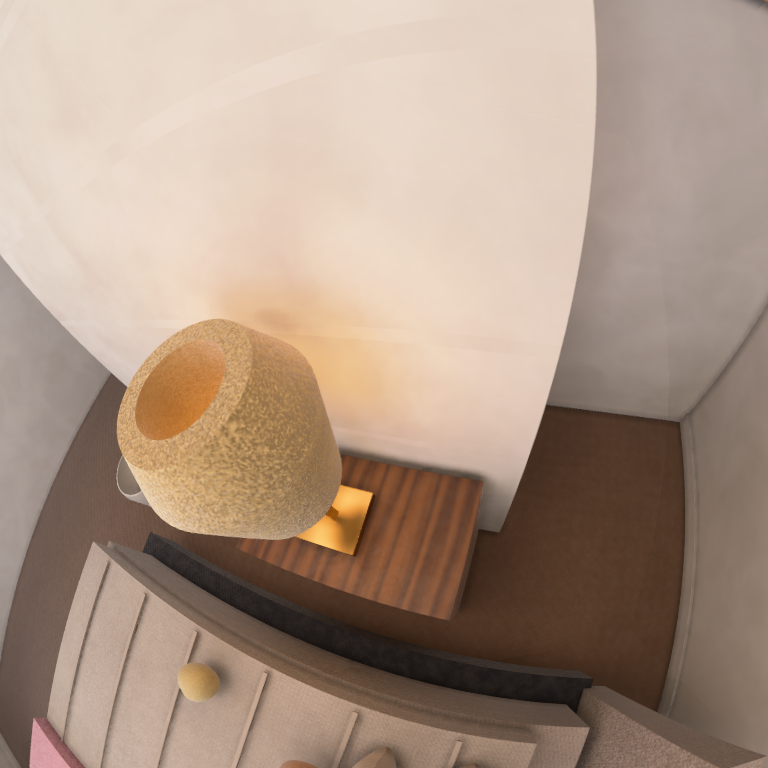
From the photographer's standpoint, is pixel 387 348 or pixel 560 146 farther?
pixel 387 348

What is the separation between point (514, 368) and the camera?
533 mm

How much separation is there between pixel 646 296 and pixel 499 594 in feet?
4.495

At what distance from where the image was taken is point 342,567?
870 millimetres

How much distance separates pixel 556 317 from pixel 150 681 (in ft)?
5.065

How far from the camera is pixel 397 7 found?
7.04 inches

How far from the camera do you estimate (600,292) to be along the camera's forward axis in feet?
3.753

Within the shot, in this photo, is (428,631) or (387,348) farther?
(428,631)

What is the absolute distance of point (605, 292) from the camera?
1.135 metres

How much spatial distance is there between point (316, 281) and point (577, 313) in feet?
3.795

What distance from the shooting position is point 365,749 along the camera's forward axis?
601mm

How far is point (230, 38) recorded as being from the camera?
0.215 meters

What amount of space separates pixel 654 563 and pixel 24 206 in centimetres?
258.6

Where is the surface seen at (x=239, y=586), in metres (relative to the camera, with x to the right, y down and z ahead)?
(-0.633, 0.887, 1.330)

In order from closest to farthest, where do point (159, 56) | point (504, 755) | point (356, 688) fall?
point (159, 56)
point (504, 755)
point (356, 688)

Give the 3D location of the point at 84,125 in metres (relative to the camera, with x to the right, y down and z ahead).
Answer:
(-0.446, -0.385, 0.306)

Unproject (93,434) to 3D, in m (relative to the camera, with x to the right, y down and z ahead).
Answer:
(-2.654, 0.461, 2.546)

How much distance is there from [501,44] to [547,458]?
177.4cm

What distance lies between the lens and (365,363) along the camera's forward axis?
64.6 centimetres

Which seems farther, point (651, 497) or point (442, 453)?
point (651, 497)

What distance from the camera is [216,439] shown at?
368 mm

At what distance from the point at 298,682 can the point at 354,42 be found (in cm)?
125.6

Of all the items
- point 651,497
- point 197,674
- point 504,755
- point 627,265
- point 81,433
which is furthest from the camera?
point 81,433
